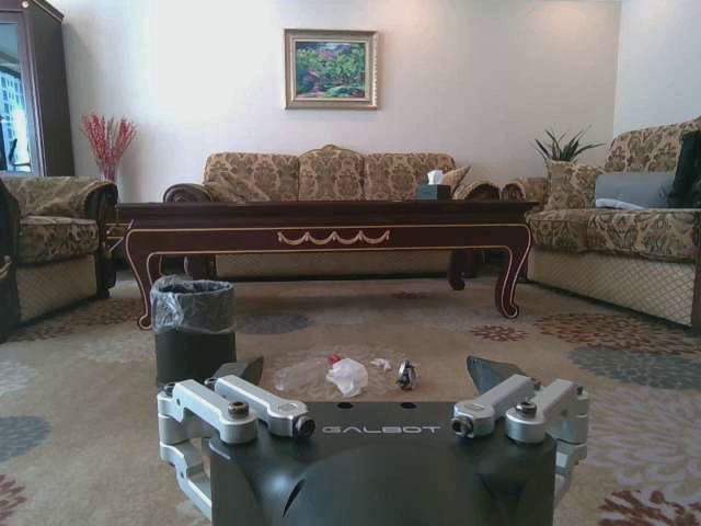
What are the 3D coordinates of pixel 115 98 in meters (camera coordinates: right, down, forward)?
(-1.915, -1.397, 3.548)

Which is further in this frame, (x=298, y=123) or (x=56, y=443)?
(x=298, y=123)

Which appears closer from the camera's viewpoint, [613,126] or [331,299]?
[331,299]

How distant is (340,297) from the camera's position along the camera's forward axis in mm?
2364

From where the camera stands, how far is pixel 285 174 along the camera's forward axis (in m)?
3.429

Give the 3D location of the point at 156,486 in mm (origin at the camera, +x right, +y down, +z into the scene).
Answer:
(-323, 377, 726)

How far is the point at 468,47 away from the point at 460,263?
89.31 inches

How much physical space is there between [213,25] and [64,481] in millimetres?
3715

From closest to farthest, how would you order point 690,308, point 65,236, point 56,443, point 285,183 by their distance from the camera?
1. point 56,443
2. point 690,308
3. point 65,236
4. point 285,183

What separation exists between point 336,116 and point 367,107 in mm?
275

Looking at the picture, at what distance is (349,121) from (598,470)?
340.2 centimetres

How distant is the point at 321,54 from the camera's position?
11.868 feet

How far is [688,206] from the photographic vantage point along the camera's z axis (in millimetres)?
1877

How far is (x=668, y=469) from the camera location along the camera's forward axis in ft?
2.481

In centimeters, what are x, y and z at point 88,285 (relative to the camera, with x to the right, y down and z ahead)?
(-131.5, 10.2, 218.0)

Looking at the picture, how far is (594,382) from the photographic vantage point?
3.716ft

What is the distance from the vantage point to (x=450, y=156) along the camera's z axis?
12.513 feet

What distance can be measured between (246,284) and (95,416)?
1871 mm

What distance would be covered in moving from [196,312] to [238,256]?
1.805m

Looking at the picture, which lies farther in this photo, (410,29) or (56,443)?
(410,29)

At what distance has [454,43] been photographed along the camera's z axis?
3.696 metres

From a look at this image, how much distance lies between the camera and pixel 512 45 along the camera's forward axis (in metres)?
3.737

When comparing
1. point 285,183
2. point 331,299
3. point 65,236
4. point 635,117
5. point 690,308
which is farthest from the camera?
point 635,117
